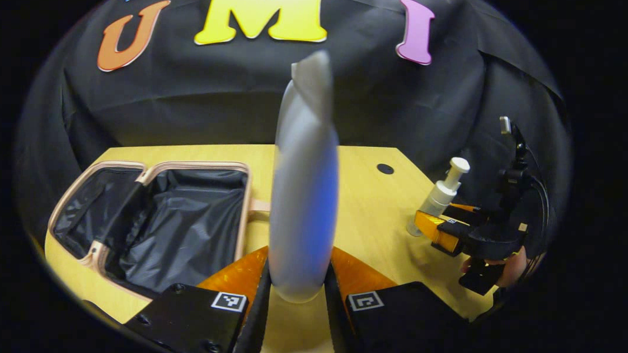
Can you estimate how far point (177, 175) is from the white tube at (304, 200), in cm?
35.7 cm
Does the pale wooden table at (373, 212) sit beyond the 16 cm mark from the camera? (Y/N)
Y
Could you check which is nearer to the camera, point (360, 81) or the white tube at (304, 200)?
the white tube at (304, 200)
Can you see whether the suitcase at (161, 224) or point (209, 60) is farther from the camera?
point (209, 60)
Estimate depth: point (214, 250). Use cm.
22.7 cm
